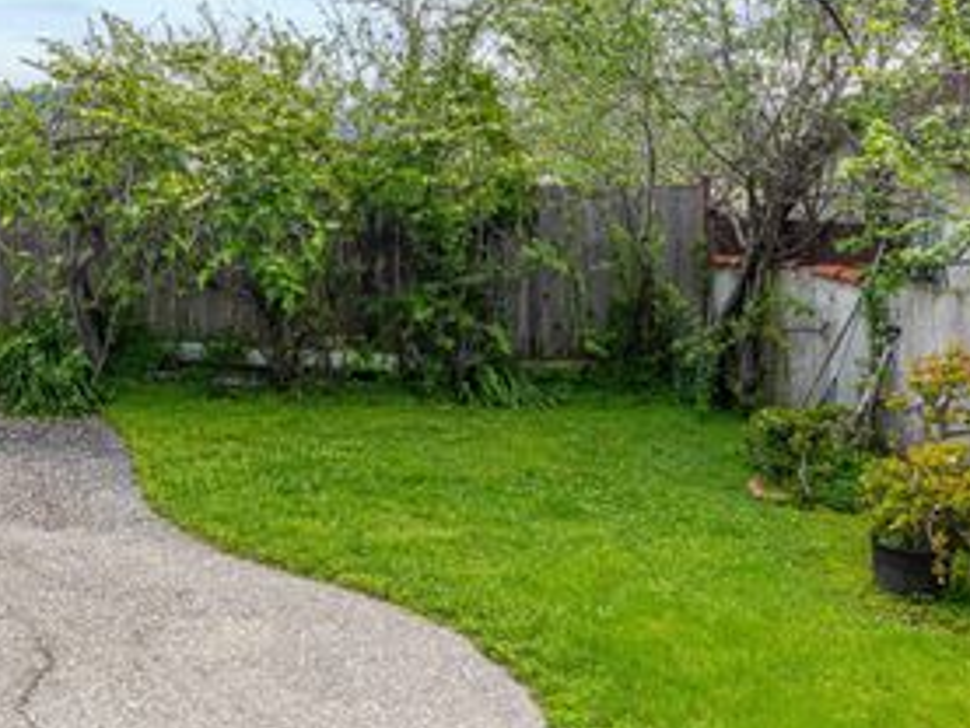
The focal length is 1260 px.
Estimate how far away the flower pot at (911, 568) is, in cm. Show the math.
Opposite edges: (871, 569), (943, 584)
Actual span ≈ 30.2 cm
Apparent span = √((943 − 871)² + (584 − 569)²) = 74 px
Depth = focal length × actual span / apparent span = 1260 × 30.2 / 74 = 514.2 cm
